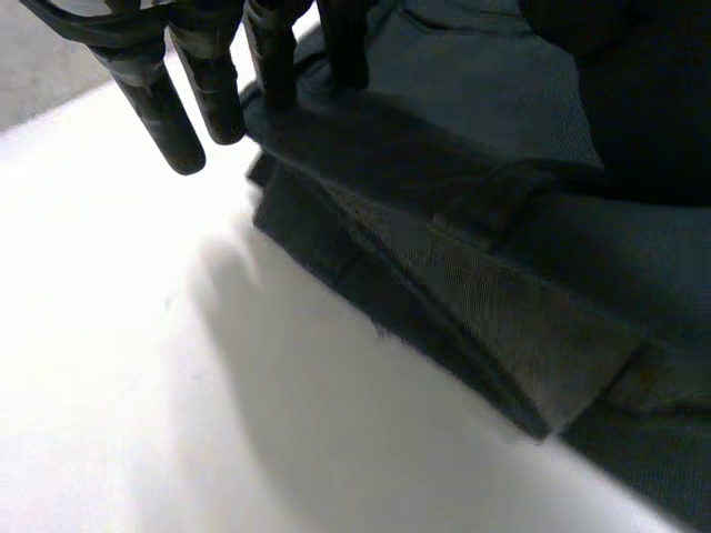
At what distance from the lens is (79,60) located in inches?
21.40

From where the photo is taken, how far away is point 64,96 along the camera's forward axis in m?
0.55

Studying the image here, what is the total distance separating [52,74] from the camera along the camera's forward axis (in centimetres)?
53.8

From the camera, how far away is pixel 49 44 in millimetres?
522
